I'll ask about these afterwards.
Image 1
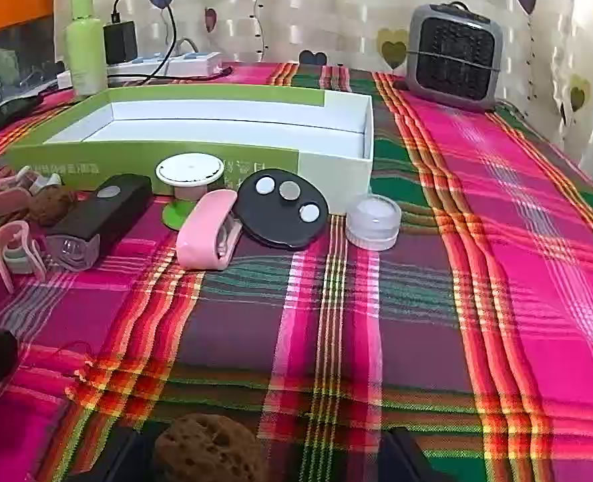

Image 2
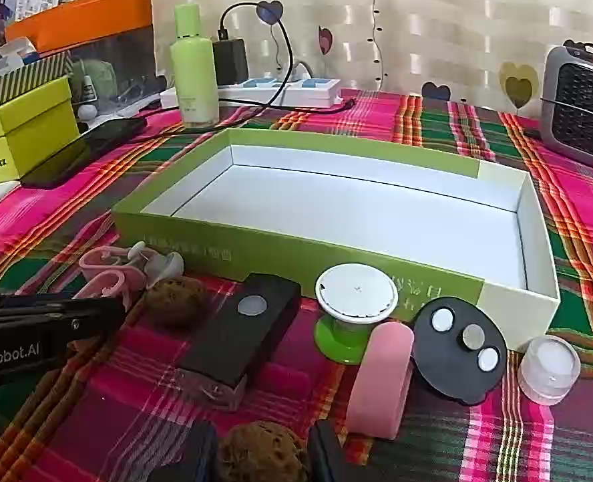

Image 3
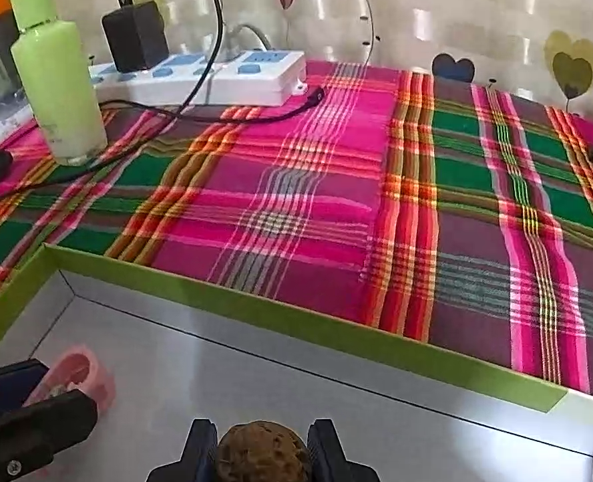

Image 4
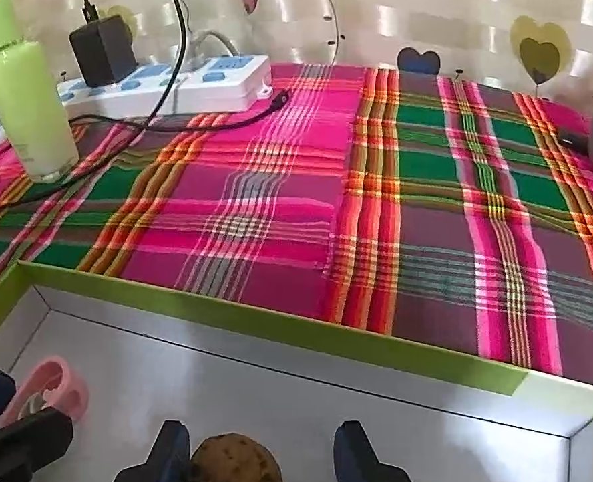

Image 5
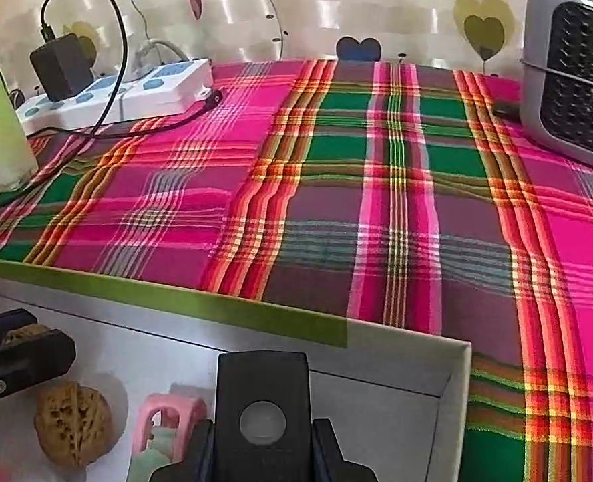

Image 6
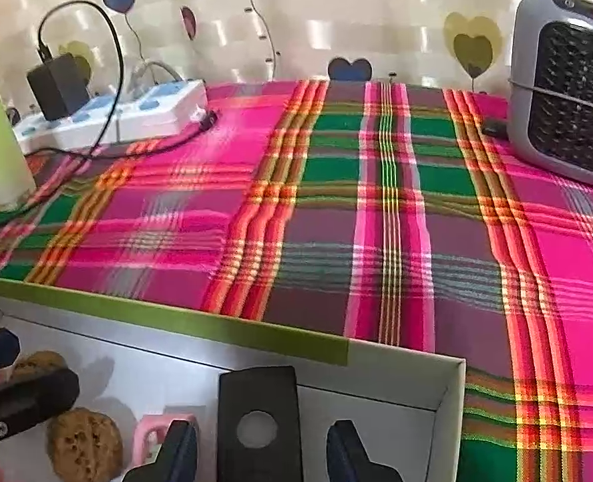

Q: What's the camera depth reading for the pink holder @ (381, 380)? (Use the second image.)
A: 0.139 meters
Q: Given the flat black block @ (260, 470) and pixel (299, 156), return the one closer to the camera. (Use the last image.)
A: the flat black block @ (260, 470)
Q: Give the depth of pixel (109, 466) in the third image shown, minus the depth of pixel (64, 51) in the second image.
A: -0.433 meters
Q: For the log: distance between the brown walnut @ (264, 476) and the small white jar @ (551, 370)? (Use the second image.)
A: 0.130 meters
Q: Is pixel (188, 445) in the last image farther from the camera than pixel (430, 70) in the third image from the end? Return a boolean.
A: false
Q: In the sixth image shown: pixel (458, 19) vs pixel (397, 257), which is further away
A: pixel (458, 19)
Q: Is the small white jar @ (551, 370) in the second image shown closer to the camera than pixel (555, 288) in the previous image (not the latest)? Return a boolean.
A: true
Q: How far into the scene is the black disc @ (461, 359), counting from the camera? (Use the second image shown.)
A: 0.156 meters
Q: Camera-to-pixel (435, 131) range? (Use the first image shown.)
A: 0.384 meters
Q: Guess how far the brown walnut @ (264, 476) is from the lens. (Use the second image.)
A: 0.086 meters
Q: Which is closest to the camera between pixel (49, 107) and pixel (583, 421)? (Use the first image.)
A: pixel (583, 421)
